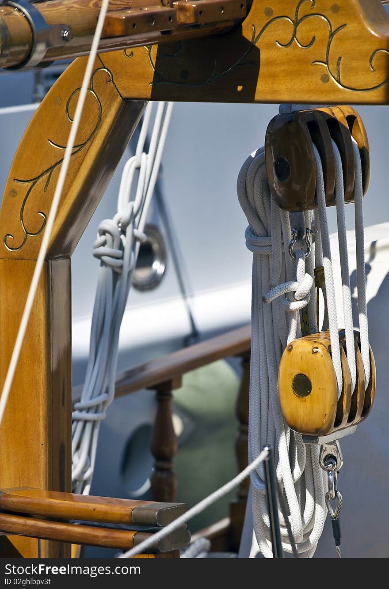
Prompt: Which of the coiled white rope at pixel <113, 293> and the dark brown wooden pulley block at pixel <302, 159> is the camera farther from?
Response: The coiled white rope.

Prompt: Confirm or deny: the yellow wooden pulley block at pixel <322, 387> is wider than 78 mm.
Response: Yes.

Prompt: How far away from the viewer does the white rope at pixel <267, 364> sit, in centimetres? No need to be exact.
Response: 185 cm.

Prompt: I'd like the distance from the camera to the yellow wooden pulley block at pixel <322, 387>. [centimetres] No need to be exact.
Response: 167 cm.

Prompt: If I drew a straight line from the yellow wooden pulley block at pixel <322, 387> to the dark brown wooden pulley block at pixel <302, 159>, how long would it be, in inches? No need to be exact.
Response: 12 in.

